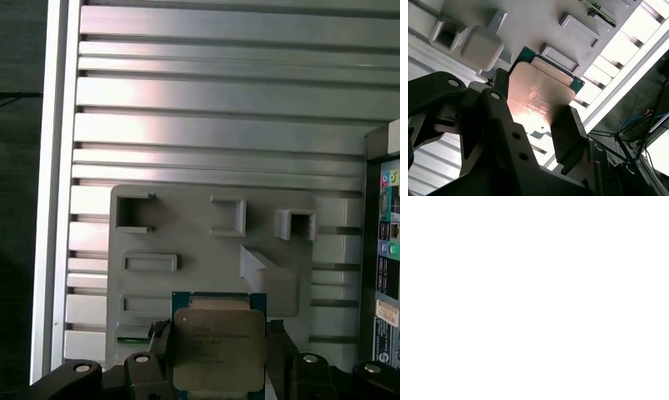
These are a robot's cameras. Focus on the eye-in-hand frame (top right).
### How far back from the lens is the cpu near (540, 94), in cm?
Approximately 14.6 centimeters.

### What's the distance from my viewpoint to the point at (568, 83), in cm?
The depth is 14.6 centimeters.

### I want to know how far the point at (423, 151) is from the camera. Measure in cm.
The point at (423, 151) sits about 41.8 centimeters away.

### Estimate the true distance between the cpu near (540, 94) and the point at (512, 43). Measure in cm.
Best guess: 20.5 centimeters.

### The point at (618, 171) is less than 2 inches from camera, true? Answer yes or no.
No

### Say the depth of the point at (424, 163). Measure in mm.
Its depth is about 431 millimeters.

